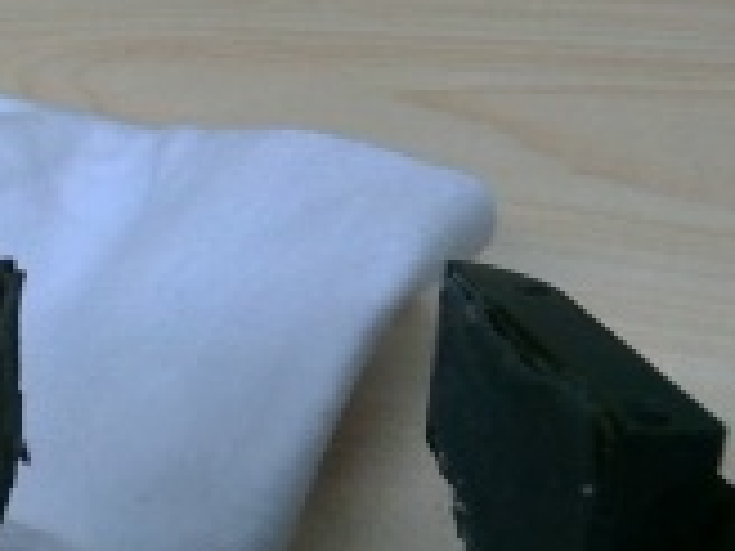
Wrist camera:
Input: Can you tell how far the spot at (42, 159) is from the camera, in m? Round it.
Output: Close to 0.18 metres.
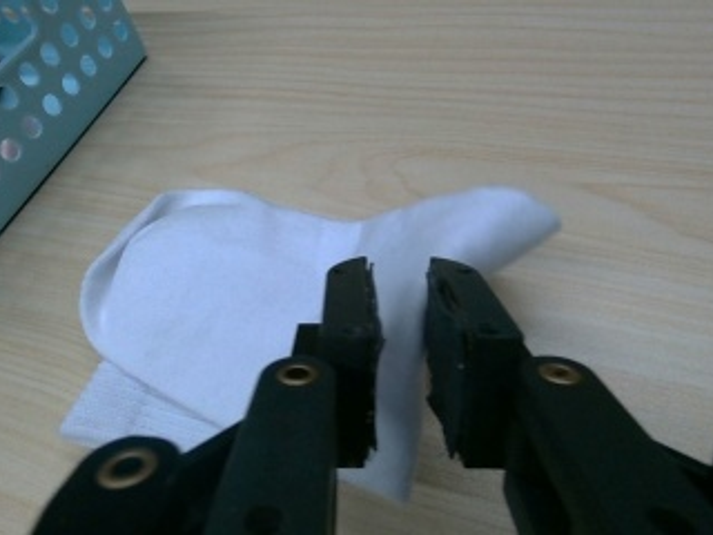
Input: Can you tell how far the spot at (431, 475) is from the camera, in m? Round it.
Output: Close to 0.13 metres.
